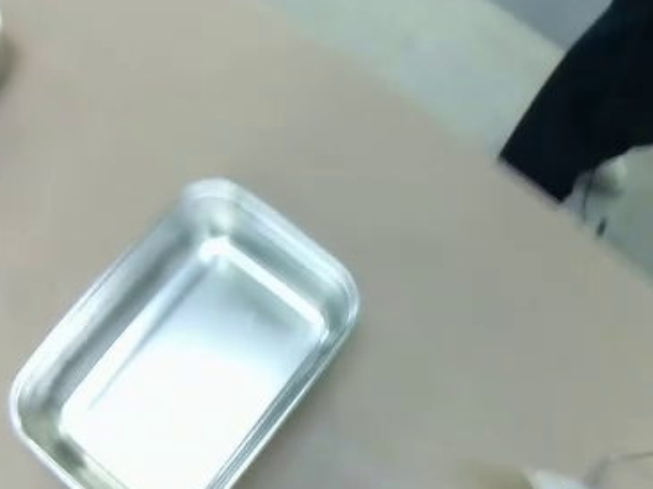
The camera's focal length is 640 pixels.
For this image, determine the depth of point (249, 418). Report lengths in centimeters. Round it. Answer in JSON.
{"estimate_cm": 38}
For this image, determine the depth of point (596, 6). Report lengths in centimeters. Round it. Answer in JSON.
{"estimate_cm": 181}
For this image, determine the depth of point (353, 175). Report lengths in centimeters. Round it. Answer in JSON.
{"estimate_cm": 45}
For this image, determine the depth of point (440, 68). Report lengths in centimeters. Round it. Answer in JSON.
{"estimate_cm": 163}
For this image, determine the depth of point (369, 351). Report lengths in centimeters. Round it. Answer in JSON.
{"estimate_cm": 40}
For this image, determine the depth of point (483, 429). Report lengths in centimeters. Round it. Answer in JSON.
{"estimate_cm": 39}
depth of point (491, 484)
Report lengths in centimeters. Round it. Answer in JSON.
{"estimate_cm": 38}
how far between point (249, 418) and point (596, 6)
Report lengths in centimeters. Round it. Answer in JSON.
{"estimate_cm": 189}
